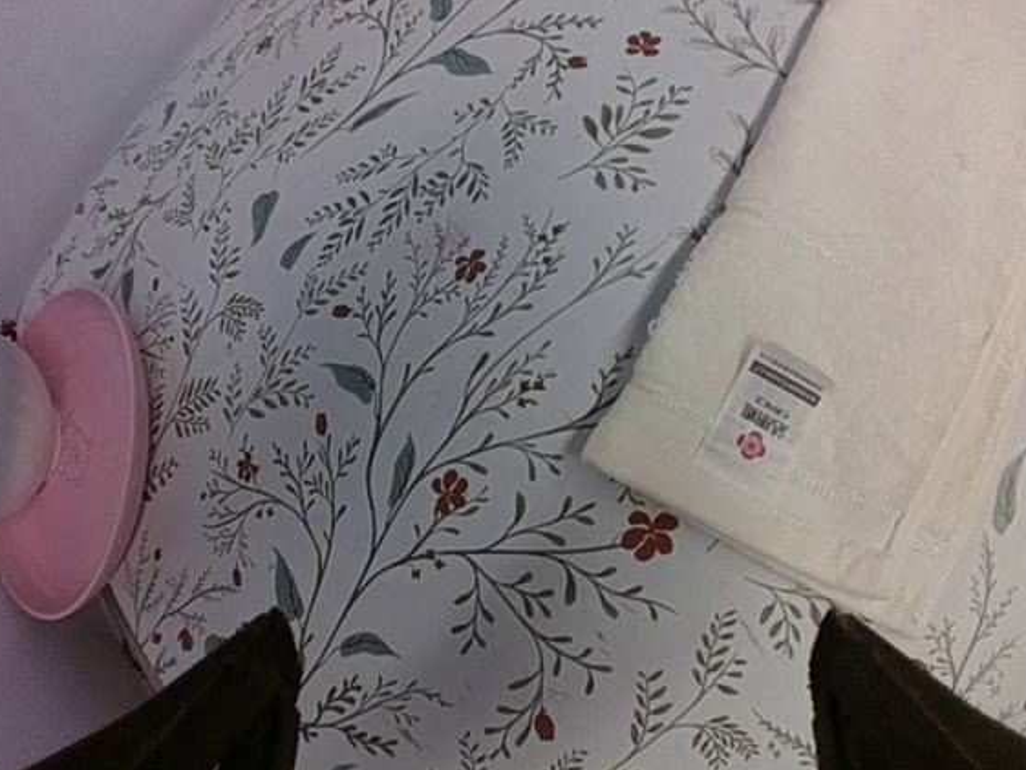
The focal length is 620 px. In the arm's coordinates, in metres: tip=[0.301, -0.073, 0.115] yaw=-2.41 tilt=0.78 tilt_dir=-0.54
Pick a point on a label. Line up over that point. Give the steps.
Label: at (750, 445)
Spot straight below the gripper: (650, 588)
Offset right in the image ≈ 0.034 m
Offset up in the image ≈ 0.047 m
Image right, in the arm's axes = (cos(yaw), sin(yaw)) = (cos(-2.41), sin(-2.41)) = (-0.744, -0.668)
Image up, in the arm's axes = (-sin(yaw), cos(yaw)) = (0.668, -0.744)
Move = offset right × image right + offset up × image up = 0.034 × (-0.744, -0.668) + 0.047 × (0.668, -0.744) = (0.006, -0.058) m
Goal = tip + move = (0.301, -0.073) + (0.006, -0.058) = (0.307, -0.131) m
Distance to move = √(0.006² + (-0.058)²) = 0.058 m
Already lined up (within 0.02 m)? 0.058 ≥ 0.02, so no
